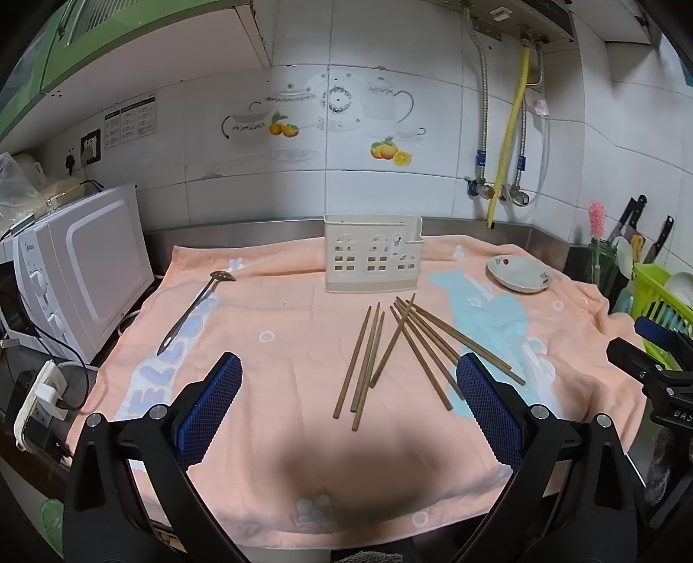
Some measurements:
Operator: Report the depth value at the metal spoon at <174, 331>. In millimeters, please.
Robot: About 377mm
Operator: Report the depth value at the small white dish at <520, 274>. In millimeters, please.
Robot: About 611mm
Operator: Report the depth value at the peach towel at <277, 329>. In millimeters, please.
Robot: About 417mm
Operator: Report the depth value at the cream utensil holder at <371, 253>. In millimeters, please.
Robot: About 498mm
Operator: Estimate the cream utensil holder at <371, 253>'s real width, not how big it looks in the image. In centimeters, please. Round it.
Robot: About 19cm
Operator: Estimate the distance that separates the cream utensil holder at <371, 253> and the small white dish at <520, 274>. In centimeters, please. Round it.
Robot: About 43cm
